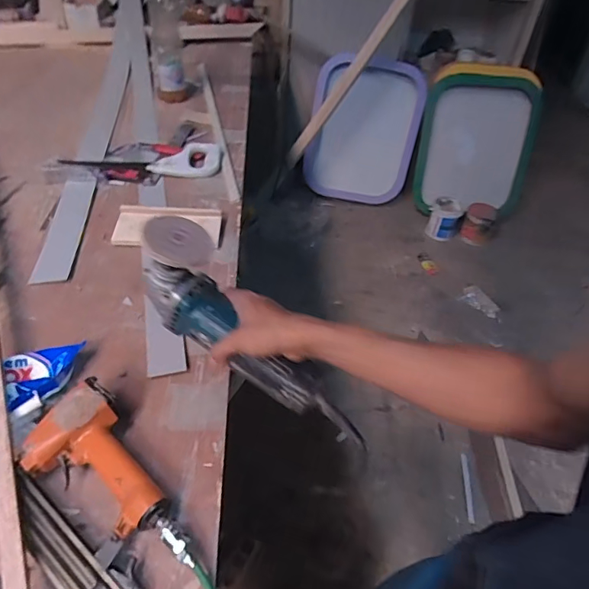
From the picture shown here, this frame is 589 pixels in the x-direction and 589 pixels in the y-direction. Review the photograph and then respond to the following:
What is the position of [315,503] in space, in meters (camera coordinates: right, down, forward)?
(0.064, 0.636, 1.395)

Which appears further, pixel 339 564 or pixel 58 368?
pixel 339 564

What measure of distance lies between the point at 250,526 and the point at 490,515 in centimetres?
73.1

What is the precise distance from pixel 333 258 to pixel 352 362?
1.701 metres

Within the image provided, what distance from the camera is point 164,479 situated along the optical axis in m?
0.562

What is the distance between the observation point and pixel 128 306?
2.509ft

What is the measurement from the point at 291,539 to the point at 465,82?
6.826 feet

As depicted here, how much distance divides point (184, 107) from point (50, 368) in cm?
95.3

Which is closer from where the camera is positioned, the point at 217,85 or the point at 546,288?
the point at 217,85

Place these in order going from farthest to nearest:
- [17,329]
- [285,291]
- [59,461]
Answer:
[285,291]
[17,329]
[59,461]

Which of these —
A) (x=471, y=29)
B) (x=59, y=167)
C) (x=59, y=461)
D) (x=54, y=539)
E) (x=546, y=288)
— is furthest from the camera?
(x=471, y=29)

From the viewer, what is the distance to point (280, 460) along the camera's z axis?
1447mm

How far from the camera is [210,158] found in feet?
3.609

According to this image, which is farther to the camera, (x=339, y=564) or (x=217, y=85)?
(x=217, y=85)

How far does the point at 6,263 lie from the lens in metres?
0.828

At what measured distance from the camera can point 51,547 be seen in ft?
1.584

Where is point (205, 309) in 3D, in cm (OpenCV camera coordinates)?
(-10.0, 1.7, 51.6)

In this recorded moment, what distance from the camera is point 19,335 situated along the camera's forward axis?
0.706 meters

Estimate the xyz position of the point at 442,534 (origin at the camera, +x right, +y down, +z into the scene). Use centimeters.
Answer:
(44.6, 72.1, 137.9)

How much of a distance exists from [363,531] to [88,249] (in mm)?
1115

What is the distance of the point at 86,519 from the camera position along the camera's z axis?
0.529m

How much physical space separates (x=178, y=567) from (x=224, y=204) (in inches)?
26.68

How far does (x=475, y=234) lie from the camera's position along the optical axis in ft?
7.739
